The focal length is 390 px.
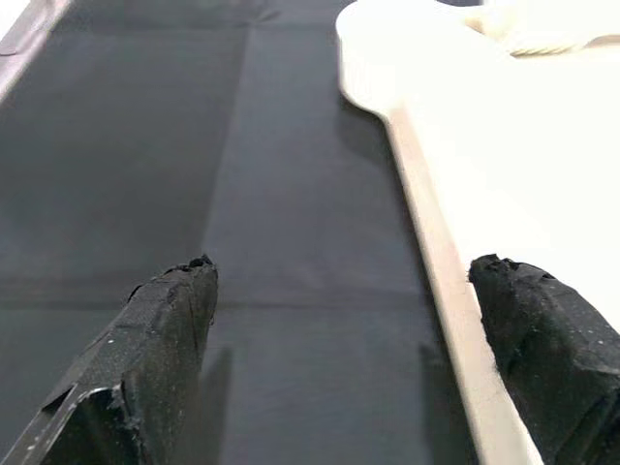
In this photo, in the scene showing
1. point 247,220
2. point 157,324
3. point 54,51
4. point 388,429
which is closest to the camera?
point 157,324

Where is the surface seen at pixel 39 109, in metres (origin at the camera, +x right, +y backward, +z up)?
(-0.158, -0.229, 0.070)

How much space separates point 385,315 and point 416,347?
0.65 inches

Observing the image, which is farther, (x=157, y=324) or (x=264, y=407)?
(x=264, y=407)

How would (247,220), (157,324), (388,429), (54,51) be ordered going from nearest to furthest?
(157,324), (388,429), (247,220), (54,51)

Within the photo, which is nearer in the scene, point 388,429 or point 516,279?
point 516,279

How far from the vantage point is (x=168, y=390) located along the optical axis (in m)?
0.071

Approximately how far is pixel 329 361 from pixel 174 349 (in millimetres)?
84

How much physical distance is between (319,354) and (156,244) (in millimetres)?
88

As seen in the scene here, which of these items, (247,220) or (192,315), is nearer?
(192,315)

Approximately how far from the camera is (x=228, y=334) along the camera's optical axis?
0.505 feet

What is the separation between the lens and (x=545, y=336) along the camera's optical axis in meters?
0.072

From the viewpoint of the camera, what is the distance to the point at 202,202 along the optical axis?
0.188m

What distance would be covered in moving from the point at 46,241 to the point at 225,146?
0.311ft

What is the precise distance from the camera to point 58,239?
0.181m

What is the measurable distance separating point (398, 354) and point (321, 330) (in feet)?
0.099

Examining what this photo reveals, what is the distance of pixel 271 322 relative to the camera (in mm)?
156

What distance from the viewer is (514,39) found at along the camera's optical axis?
21.6 cm

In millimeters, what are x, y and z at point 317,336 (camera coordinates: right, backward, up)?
(3, -152, -41)

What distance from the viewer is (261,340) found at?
15.2cm

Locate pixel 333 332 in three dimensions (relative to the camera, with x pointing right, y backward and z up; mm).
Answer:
(9, -153, -40)

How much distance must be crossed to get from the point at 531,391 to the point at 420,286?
87mm

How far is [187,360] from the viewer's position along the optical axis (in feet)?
0.261
